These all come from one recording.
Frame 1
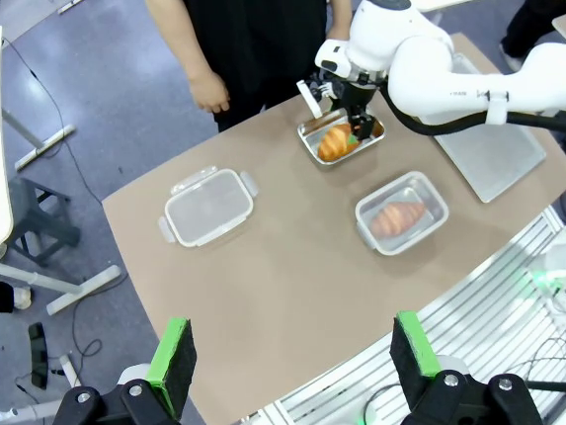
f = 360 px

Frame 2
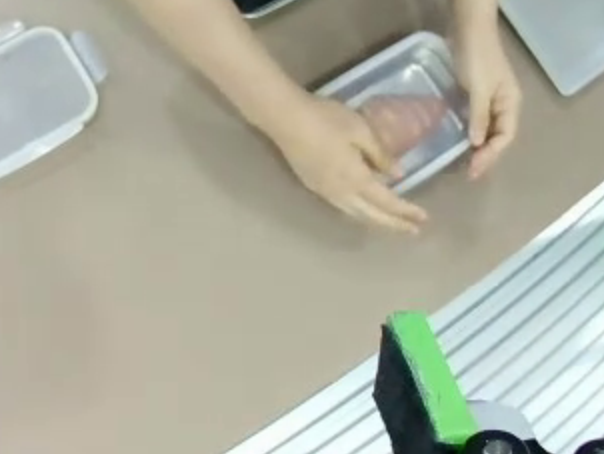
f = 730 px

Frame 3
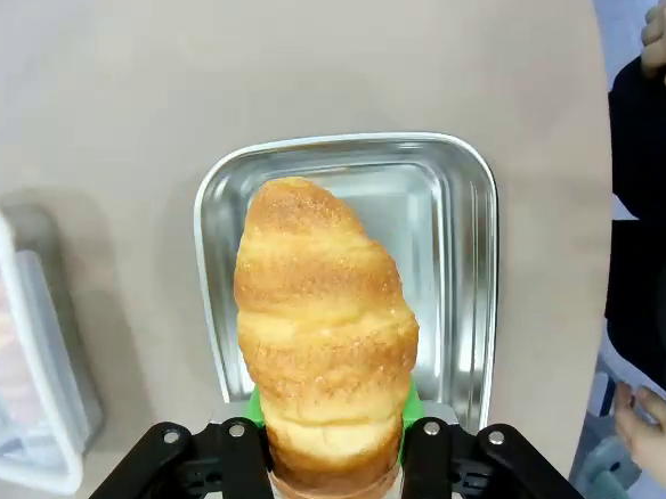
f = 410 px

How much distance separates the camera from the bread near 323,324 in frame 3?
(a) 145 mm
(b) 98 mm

b

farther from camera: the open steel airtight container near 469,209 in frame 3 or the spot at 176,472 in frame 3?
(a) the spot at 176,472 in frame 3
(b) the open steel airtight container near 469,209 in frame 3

b

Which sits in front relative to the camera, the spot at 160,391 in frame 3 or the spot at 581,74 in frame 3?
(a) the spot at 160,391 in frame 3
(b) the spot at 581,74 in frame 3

b

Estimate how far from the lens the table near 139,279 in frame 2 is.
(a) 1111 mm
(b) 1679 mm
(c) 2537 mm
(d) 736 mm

d

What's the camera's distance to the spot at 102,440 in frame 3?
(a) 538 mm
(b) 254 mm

b

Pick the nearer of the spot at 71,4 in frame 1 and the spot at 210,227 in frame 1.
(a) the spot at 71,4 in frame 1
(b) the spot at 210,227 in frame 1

b

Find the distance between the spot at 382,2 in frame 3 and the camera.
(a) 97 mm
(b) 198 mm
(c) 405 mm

b

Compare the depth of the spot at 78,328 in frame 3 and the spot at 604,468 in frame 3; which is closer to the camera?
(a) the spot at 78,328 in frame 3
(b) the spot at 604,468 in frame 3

a

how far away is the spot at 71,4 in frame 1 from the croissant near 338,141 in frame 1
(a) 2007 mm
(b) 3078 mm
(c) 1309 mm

b

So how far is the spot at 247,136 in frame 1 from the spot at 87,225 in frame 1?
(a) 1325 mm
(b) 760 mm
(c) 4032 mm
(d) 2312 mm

a

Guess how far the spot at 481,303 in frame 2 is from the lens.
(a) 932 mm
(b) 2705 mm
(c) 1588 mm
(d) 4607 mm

a

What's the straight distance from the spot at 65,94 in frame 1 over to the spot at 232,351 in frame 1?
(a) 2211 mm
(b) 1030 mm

a

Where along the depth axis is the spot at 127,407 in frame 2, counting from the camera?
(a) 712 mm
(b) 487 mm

a

